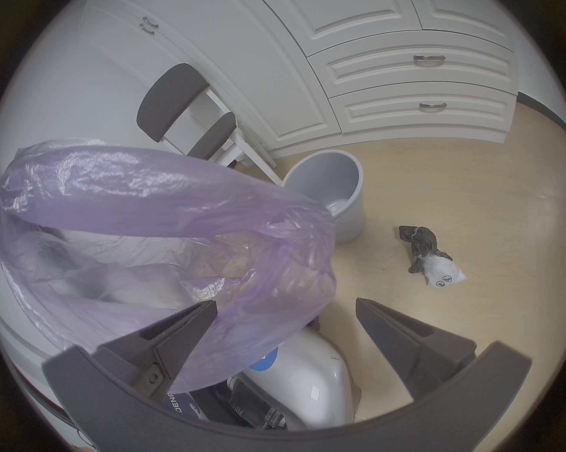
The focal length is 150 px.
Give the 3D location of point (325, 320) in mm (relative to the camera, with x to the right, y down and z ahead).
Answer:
(138, 302, 433)

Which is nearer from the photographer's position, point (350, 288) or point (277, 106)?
point (350, 288)

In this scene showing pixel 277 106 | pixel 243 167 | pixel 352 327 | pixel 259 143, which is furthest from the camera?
pixel 243 167

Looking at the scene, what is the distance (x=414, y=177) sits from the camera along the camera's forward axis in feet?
1.44

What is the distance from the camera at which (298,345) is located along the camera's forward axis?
0.764 feet

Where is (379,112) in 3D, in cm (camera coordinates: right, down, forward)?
(38.6, -45.2, 45.5)

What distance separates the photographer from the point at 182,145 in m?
0.77

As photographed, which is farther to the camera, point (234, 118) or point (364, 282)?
point (234, 118)

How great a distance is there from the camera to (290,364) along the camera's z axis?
21.2cm

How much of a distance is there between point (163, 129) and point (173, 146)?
113mm

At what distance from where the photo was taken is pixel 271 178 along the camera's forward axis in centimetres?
57.0

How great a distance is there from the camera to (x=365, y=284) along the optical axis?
1.367 feet

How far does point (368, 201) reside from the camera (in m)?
0.52

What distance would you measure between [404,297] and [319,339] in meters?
0.29

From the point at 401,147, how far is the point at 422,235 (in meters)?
0.46

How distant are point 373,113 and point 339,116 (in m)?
0.14

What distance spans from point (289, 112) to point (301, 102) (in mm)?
85

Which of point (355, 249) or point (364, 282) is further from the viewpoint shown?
point (355, 249)

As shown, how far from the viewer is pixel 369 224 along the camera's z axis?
1.591 feet

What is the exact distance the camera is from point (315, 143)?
2.452 ft

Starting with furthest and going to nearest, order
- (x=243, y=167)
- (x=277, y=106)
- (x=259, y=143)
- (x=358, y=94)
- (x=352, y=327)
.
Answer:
(x=243, y=167) > (x=259, y=143) > (x=277, y=106) > (x=358, y=94) > (x=352, y=327)

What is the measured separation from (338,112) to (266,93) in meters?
0.33

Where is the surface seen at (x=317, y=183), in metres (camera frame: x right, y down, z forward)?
(0.118, -0.147, 0.501)
